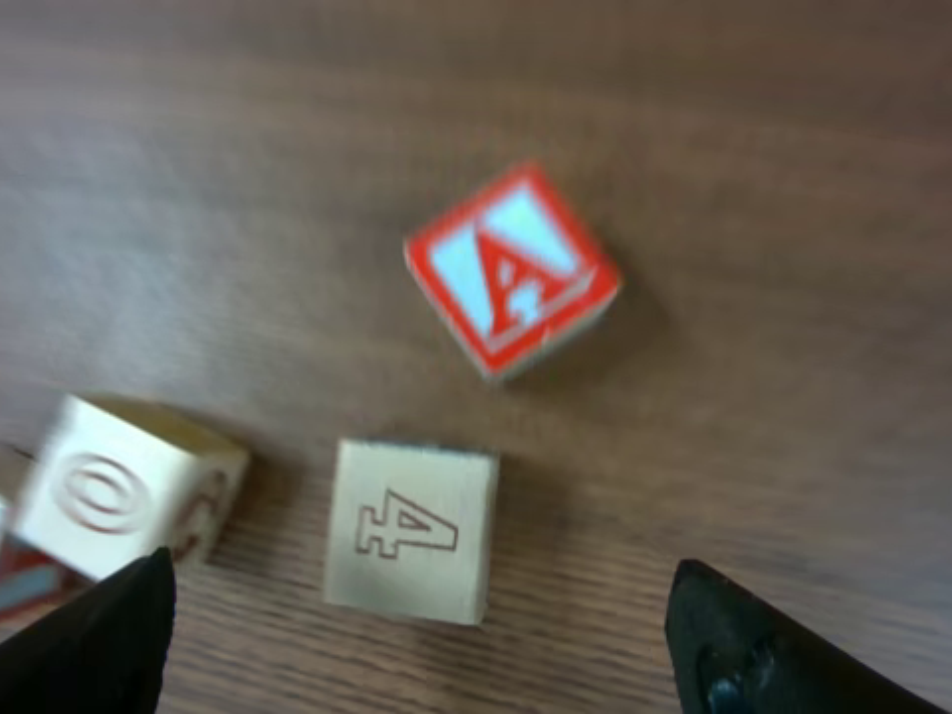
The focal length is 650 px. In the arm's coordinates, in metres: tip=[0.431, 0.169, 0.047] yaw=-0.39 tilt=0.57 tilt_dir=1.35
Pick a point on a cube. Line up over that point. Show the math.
Cube: pixel (415, 494)
Spot straight below the gripper: (434, 561)
Error right in the image ≈ -0.004 m
Error up in the image ≈ 0.011 m
Image right, in the arm's axes = (cos(yaw), sin(yaw)) = (cos(-0.39), sin(-0.39)) = (0.925, -0.380)
Image up, in the arm's axes = (-sin(yaw), cos(yaw)) = (0.380, 0.925)
Move = error right × image right + error up × image up = -0.004 × (0.925, -0.380) + 0.011 × (0.380, 0.925) = (0.000, 0.012) m
New position = tip + move = (0.431, 0.169) + (0.000, 0.012) = (0.431, 0.181) m
Length of the move = √(0.000² + 0.012²) = 0.012 m
Lined up before the move (within 0.02 m)? 0.012 < 0.02, so yes
